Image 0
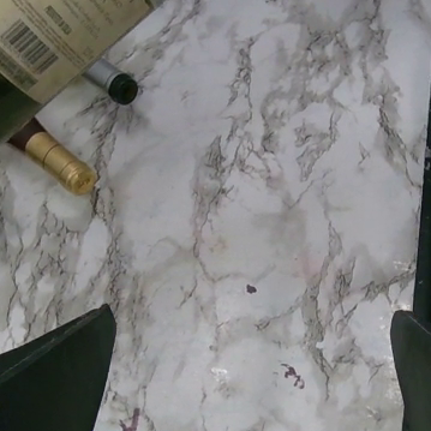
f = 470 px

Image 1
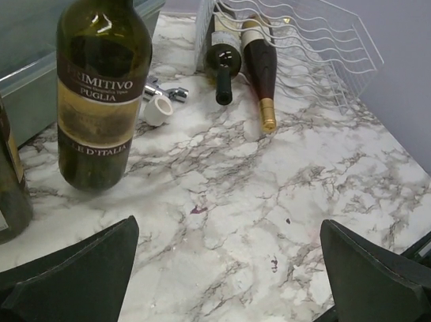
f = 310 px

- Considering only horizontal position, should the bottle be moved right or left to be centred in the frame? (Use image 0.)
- Right
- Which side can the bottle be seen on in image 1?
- Left
